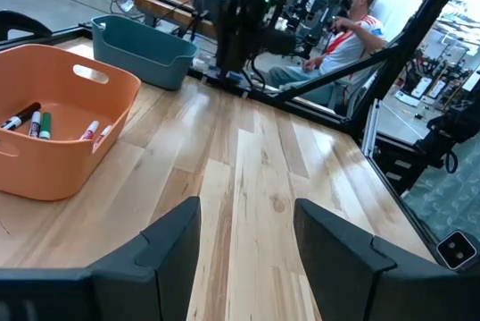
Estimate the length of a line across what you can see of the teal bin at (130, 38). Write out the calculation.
Actual size: about 19.9 cm
Edges: (93, 33), (187, 69)
Size in pixels = sqrt((187 - 93)^2 + (69 - 33)^2) = 101 px
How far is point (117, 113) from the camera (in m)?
0.406
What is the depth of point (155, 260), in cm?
6.1
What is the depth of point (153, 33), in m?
0.688
